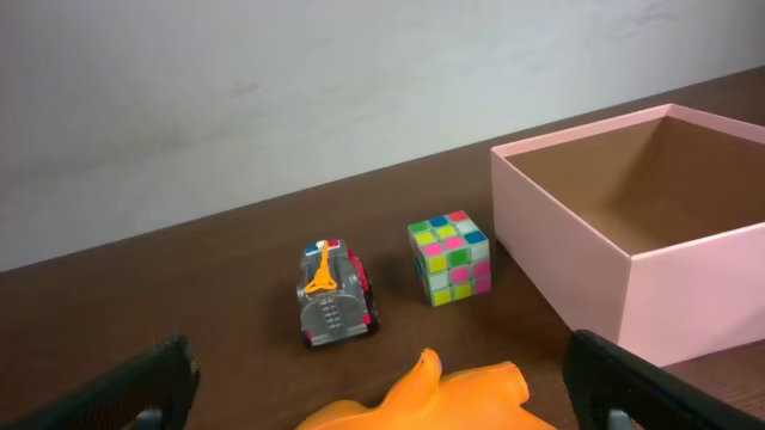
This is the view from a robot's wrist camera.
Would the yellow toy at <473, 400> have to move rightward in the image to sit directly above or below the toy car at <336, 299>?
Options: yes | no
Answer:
no
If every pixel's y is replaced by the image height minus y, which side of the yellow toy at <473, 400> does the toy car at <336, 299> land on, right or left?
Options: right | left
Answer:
left
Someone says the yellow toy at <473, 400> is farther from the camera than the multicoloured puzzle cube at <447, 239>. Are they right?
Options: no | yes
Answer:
no
